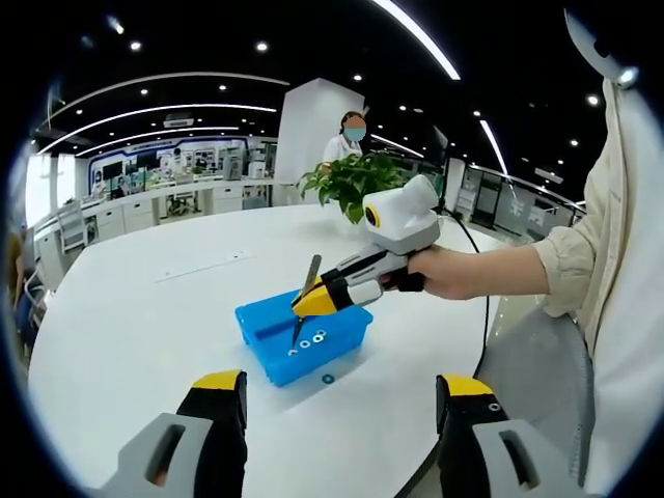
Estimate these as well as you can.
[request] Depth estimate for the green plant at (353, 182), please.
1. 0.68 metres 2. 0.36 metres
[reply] 1. 0.68 metres
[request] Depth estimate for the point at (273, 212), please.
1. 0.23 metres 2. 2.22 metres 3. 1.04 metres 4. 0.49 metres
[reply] 3. 1.04 metres
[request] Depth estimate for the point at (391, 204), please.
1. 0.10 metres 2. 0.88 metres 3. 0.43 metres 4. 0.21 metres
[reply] 4. 0.21 metres
